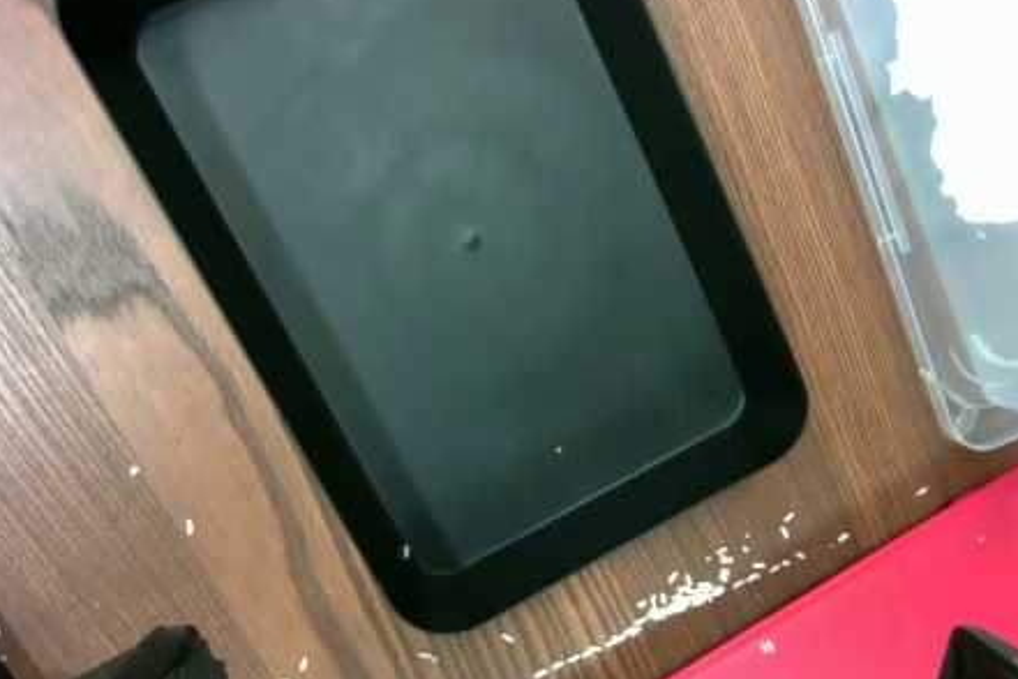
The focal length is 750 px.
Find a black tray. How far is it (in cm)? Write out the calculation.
Position in the image: (418, 144)
Opposite edges: (233, 324), (673, 80)
Apparent span = √((673 - 233)² + (324 - 80)²) = 503 px
Real span ≈ 20.7 cm
Distance = focal length · real span / apparent span = 750 · 20.7 / 503 = 30.9 cm
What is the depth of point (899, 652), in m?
0.381
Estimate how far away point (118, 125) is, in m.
0.276
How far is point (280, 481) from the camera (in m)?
0.309
